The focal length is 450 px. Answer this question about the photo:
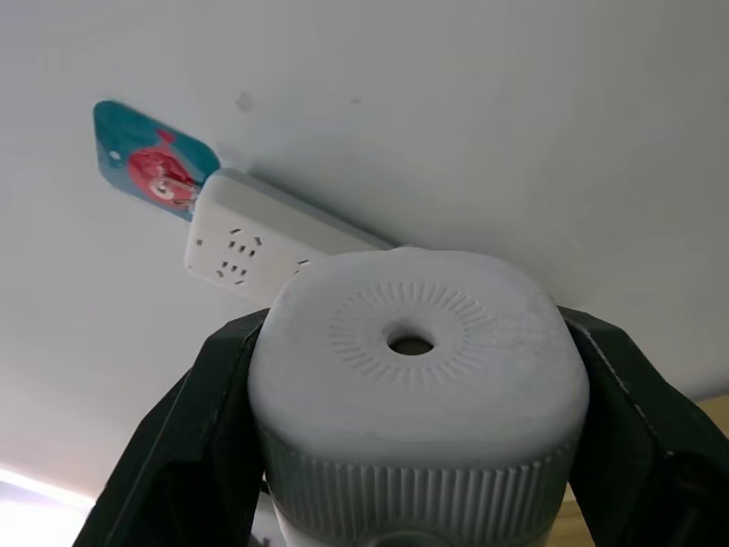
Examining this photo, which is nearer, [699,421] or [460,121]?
[699,421]

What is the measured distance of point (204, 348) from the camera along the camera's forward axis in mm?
76

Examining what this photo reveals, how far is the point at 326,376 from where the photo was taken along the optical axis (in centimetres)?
6.9

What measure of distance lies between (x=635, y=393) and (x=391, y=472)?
1.42 inches

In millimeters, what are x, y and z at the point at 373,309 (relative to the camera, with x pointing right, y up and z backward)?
(1, -7, -82)

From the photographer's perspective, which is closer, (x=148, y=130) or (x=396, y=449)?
(x=396, y=449)

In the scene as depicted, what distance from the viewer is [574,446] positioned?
67 millimetres

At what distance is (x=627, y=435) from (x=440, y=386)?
0.026 m

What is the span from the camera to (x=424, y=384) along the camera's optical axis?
67 mm

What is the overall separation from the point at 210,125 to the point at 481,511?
233mm

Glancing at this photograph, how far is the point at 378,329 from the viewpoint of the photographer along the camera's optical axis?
0.256 feet

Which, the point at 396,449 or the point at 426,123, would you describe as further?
the point at 426,123

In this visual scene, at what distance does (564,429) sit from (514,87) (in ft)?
0.543

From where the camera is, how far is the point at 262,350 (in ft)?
0.241

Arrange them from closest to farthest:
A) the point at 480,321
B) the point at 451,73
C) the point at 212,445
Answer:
the point at 212,445 < the point at 480,321 < the point at 451,73

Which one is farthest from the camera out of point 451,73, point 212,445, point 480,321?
point 451,73

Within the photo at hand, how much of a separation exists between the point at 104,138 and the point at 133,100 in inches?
1.51

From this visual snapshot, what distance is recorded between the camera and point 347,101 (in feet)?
0.694

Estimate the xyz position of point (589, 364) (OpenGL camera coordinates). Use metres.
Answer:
(0.036, -0.015, -0.072)

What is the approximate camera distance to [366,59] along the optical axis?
0.193 m

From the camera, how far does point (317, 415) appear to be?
6.4cm

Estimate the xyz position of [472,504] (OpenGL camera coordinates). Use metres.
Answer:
(0.015, -0.032, -0.062)
